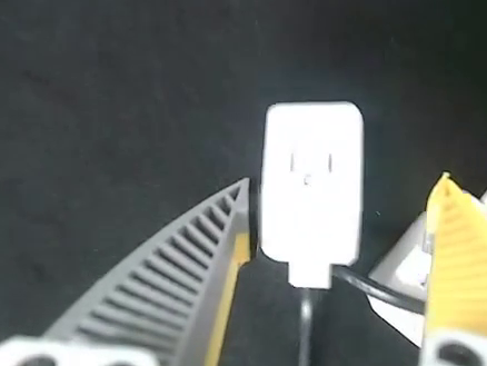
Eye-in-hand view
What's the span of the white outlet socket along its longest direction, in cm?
roughly 4.5 cm
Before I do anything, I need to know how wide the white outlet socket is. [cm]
roughly 2.4 cm
